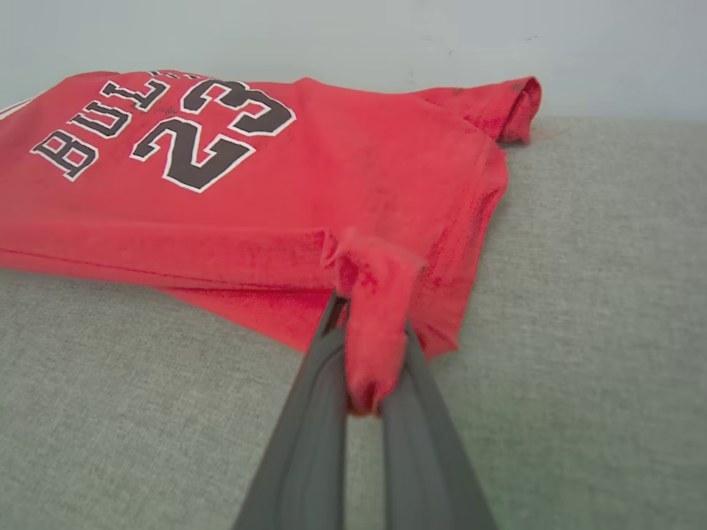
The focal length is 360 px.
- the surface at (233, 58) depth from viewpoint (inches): 15.5
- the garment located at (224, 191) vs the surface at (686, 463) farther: garment located at (224, 191)
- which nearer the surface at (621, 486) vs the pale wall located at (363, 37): surface at (621, 486)
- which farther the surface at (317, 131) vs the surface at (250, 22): surface at (250, 22)
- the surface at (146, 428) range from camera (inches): 5.1
